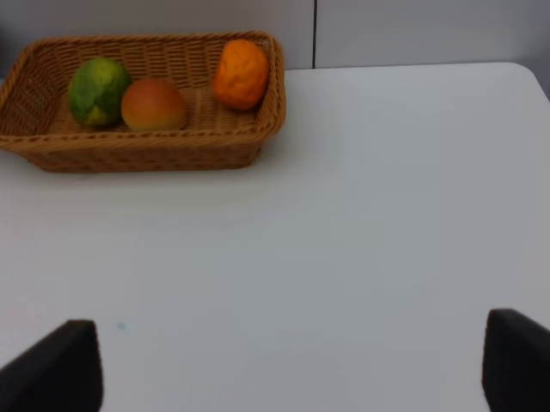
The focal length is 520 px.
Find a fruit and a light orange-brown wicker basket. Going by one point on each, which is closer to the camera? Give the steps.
Fruit: at (243, 68), depth ≈ 54.5 cm
Light orange-brown wicker basket: at (220, 137), depth ≈ 48.2 cm
Compare the depths: 48.2 < 54.5
Closer: light orange-brown wicker basket
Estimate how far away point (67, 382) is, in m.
0.103
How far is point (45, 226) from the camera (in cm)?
51.0
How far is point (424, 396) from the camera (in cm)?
37.5
